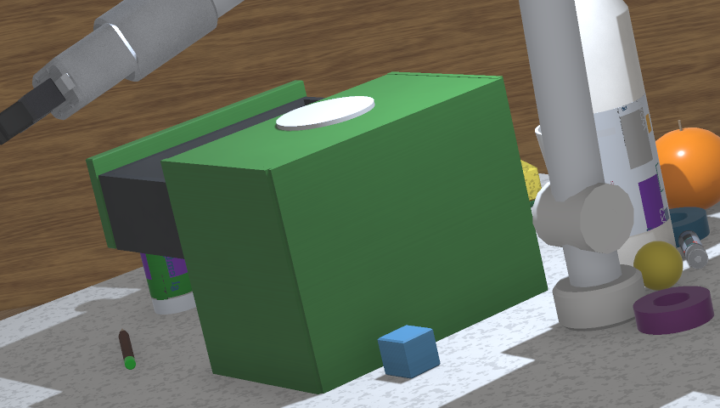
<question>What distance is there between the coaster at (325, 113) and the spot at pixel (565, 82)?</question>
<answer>It comes to 0.24 meters.</answer>
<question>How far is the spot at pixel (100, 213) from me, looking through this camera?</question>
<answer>It's 2.52 meters away.</answer>
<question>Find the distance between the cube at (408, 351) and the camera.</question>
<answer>I'd say 2.29 meters.</answer>
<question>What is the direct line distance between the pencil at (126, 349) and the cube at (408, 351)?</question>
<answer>It's about 0.35 meters.</answer>
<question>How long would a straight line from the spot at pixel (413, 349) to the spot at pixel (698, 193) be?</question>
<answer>I get 0.40 meters.</answer>
